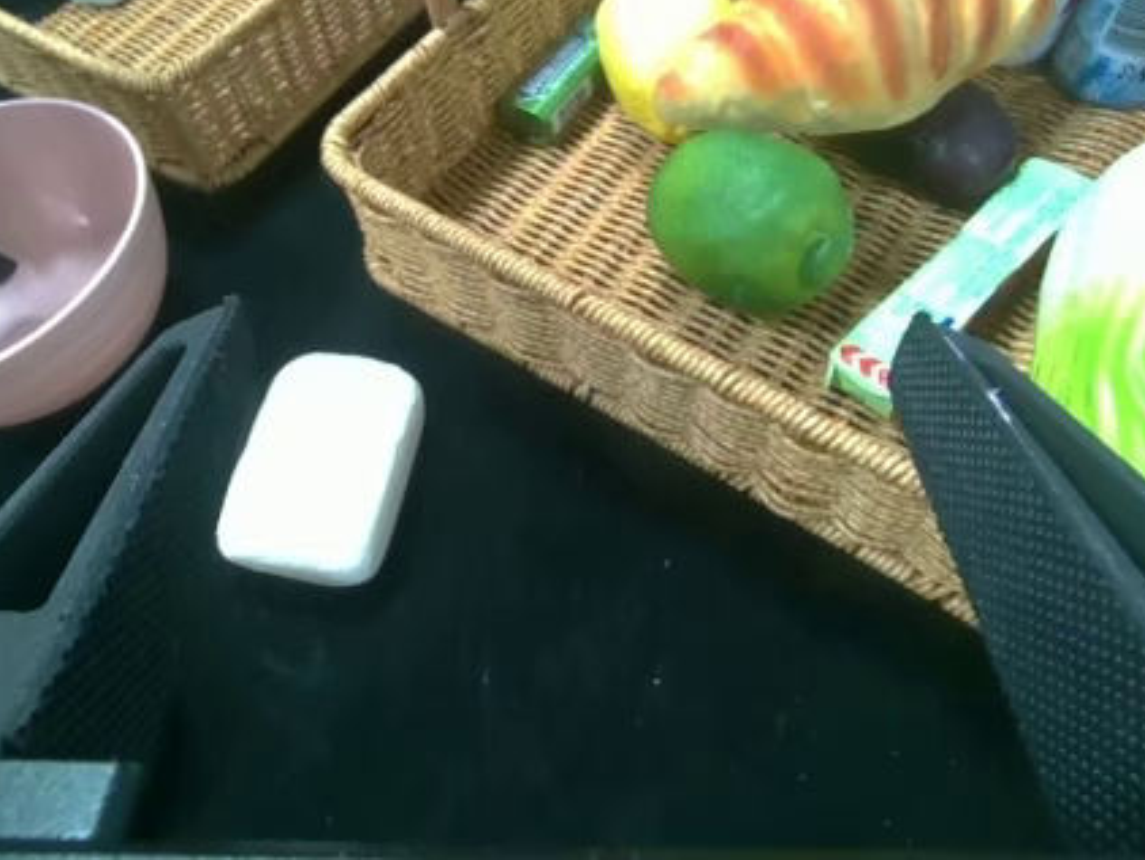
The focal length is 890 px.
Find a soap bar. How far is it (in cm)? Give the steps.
Position in the image: (324, 470)
Edge pixels: (291, 579), (354, 357)
Span in the image = √((354 − 291)² + (579 − 357)²) = 231 px
Physical span ≈ 8.7 cm
Distance from the camera = focal length × physical span ÷ span in the image = 890 × 8.7 ÷ 231 = 33.5 cm
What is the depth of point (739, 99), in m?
0.321
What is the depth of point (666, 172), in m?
0.327
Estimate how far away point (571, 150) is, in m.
0.412
